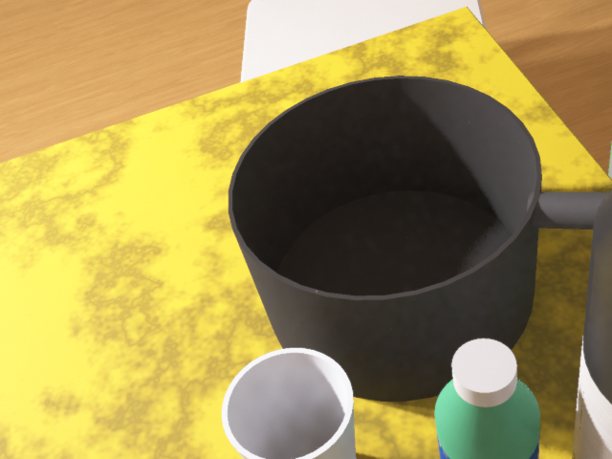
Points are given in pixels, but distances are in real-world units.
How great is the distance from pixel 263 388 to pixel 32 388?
217 mm

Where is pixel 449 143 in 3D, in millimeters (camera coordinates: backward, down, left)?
(-639, -63, -107)

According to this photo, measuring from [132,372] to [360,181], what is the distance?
0.228 metres

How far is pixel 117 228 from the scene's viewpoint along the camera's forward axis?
0.730m

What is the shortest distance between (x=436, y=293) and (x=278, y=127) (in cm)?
18.9

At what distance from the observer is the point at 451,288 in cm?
48.6

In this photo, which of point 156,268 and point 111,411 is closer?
point 111,411

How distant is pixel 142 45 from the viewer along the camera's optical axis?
8.206 feet

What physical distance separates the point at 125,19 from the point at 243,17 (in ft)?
1.249

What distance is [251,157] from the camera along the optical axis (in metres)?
0.594

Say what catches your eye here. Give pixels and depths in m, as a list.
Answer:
- pot (396, 227): 0.668 m

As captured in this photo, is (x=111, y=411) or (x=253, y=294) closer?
(x=111, y=411)

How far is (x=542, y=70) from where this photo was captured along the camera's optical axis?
210.7 centimetres

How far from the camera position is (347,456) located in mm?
482

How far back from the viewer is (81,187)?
2.536ft

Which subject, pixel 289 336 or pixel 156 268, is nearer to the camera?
pixel 289 336

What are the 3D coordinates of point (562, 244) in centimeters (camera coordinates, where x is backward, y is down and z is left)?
(-63.2, 1.1, -18.8)

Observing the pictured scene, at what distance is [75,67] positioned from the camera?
2488 millimetres
